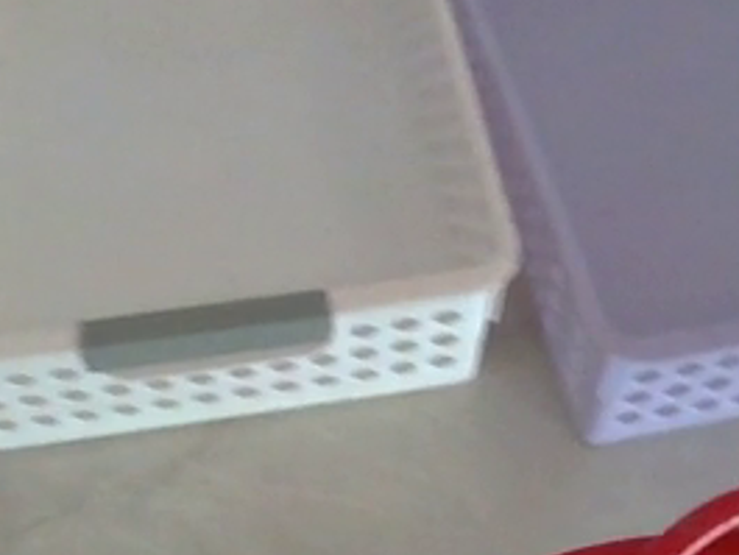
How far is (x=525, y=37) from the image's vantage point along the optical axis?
1.770 ft

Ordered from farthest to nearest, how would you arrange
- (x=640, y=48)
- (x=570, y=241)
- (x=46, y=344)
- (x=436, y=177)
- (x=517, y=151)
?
(x=640, y=48) > (x=436, y=177) > (x=517, y=151) > (x=570, y=241) > (x=46, y=344)

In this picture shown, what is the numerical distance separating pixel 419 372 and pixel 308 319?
0.258 feet

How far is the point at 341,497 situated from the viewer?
1.305 ft

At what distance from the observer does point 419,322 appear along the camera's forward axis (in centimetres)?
37.4

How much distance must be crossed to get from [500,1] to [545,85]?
60mm

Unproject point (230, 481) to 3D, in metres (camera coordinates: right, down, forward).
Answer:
(-0.052, 0.076, 0.402)

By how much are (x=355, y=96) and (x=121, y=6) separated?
5.08 inches

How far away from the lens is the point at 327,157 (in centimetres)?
49.3

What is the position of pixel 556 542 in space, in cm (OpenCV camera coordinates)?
(6.7, 9.6, 38.6)

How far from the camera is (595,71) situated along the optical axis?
52.6 centimetres

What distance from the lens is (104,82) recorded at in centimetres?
52.3

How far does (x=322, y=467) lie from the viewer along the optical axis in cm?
40.6

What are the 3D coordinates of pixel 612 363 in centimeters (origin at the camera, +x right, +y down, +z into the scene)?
(7.7, 2.8, 34.9)

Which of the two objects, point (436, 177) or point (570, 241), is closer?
point (570, 241)

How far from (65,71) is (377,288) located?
246 millimetres

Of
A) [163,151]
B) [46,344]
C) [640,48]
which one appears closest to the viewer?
[46,344]

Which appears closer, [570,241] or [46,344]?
[46,344]

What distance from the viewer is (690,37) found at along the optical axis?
0.54 metres

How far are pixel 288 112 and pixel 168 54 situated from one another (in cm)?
6.9

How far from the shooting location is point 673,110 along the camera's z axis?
51.1 cm

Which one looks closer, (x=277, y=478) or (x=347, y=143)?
(x=277, y=478)

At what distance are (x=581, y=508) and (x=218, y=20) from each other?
297 millimetres
